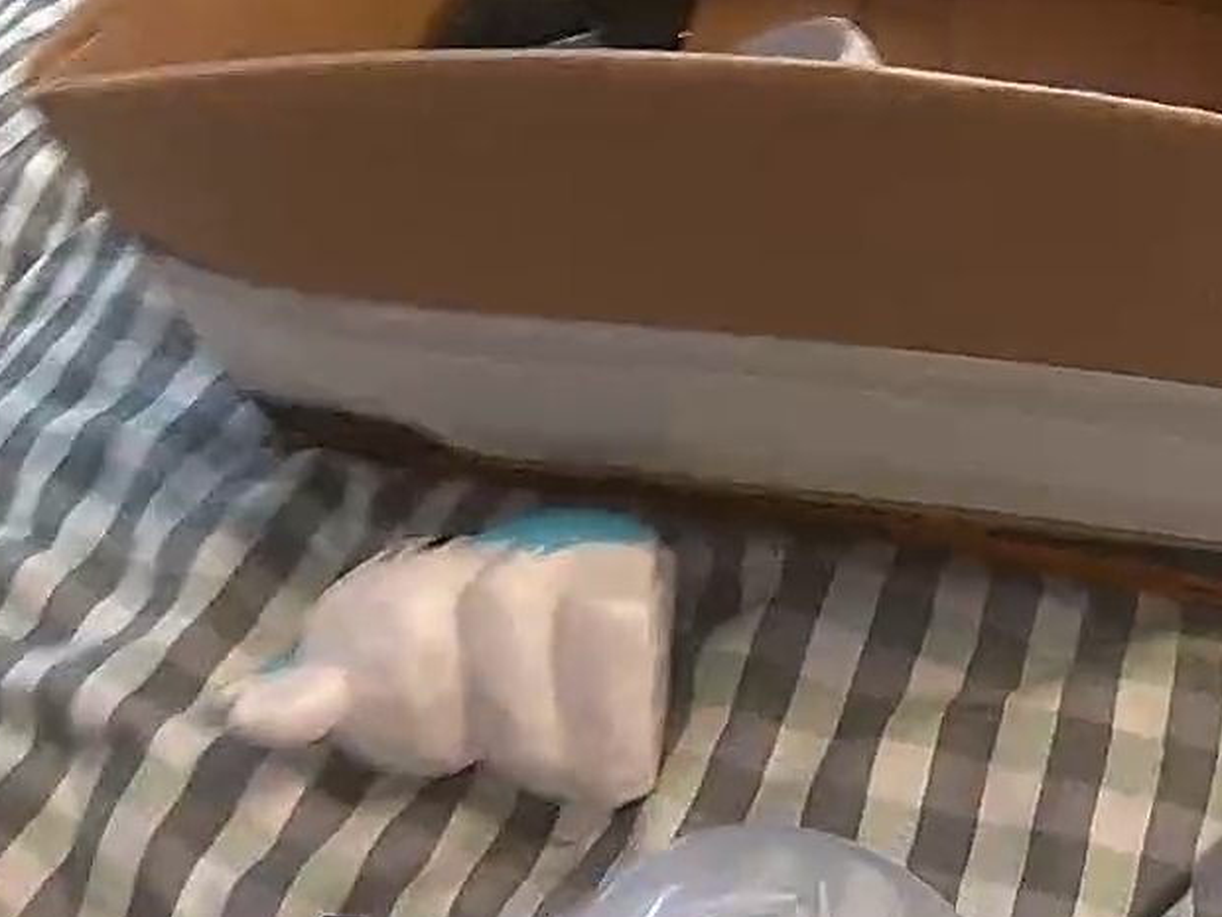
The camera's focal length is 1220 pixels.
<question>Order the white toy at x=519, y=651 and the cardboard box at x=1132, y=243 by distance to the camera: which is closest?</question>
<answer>The cardboard box is closer.</answer>
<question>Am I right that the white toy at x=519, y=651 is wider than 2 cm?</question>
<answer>yes</answer>
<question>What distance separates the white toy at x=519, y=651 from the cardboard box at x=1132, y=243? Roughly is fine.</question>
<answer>It's about 11 cm.</answer>
